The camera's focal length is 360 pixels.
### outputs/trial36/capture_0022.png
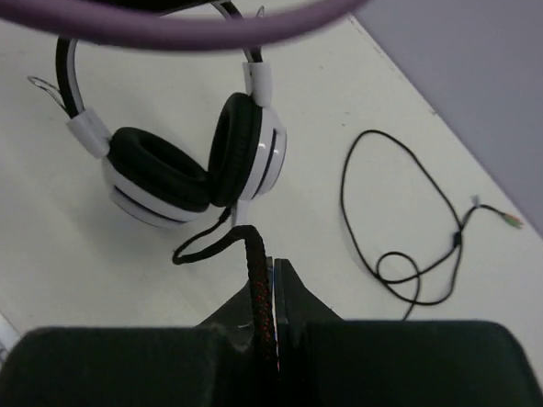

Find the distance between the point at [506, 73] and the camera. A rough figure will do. About 56 cm.
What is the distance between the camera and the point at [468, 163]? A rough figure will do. About 66 cm.
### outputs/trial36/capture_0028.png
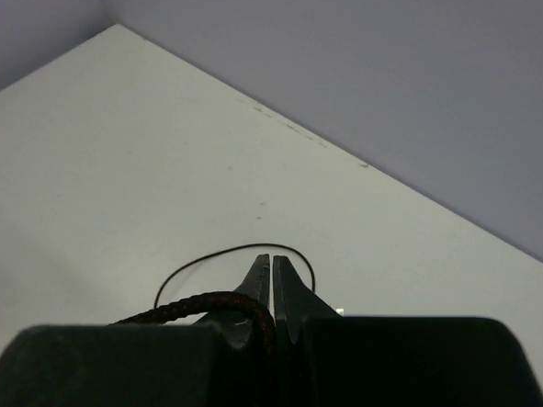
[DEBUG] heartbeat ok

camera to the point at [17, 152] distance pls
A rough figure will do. About 62 cm.
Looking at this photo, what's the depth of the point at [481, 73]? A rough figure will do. About 42 cm.
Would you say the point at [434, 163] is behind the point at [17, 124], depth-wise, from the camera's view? No.
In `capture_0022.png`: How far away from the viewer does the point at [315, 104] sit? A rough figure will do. About 57 cm.
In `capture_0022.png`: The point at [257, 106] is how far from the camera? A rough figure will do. About 29 cm.
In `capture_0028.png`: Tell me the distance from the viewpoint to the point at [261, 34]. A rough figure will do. About 59 cm.
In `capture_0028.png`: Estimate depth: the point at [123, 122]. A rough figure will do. About 67 cm.
